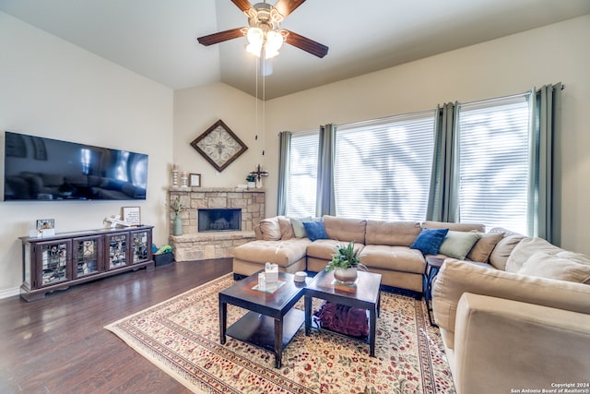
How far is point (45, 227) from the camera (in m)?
2.627
